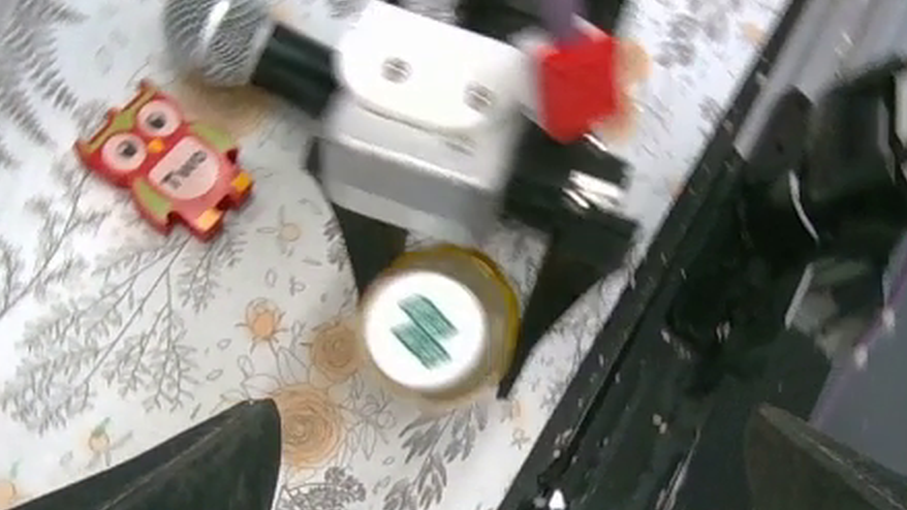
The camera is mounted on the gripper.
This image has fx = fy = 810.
Operator: Is it accurate to tell a viewer of this photo that the white cap seen at (424, 323) sits on the left side of the microphone?
Robot: no
Operator: If I stand where the camera is, which way do I move my hand to go from the white cap seen at (424, 323) to the microphone, left or right?
Robot: left
Operator: Suppose a radar at the camera lens pinged once. Would the echo off the white cap seen at (424, 323) arrive before the echo off the microphone?
Robot: yes
Operator: Of the statements the microphone is nearer or the white cap seen at (424, 323) is nearer, regarding closeness to the lens, which one is an error?
Robot: the microphone is nearer
